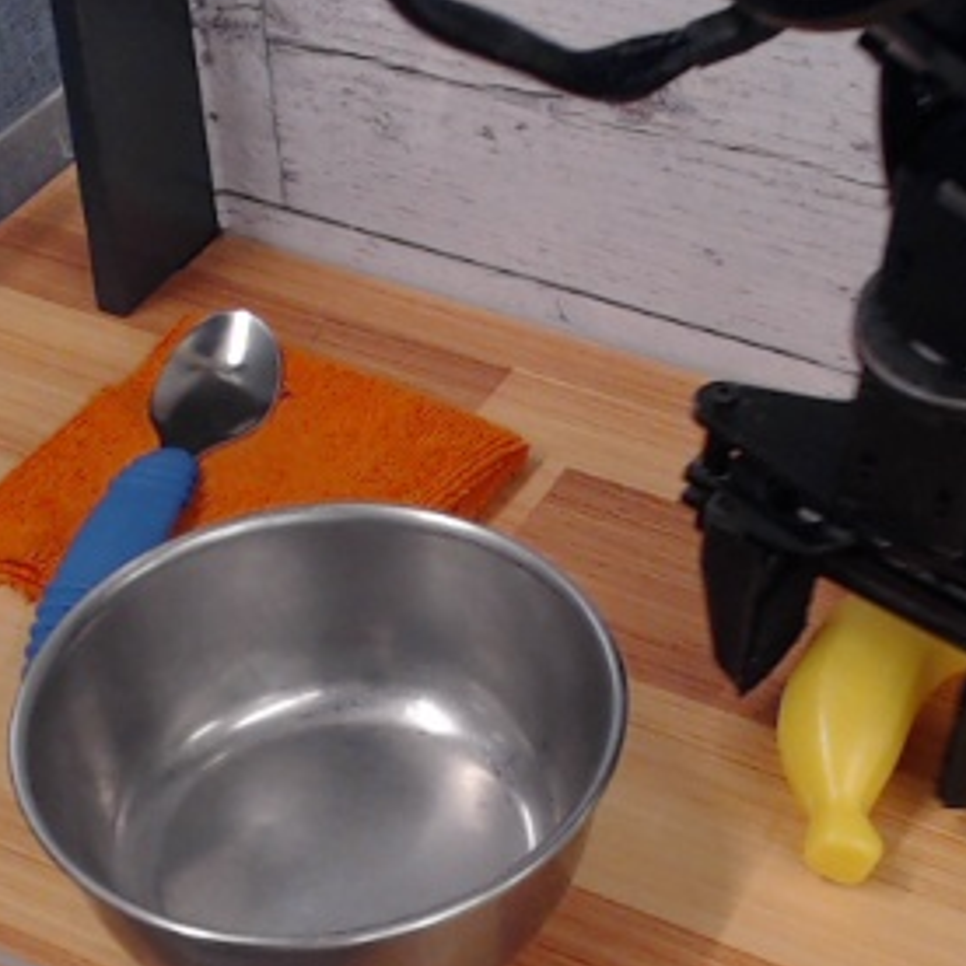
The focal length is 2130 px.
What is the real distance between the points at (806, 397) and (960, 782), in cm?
8.6
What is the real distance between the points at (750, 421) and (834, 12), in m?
0.17
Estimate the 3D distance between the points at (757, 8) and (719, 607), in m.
0.20
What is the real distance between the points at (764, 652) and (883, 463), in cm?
7.8
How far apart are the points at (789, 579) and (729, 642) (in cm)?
1.9
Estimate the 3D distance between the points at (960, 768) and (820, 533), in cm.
5.7
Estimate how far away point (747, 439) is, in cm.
42.3
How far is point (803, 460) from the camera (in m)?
0.42
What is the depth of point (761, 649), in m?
0.46
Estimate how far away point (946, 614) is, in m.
0.42
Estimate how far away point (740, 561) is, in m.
0.44
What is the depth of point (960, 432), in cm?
38.1
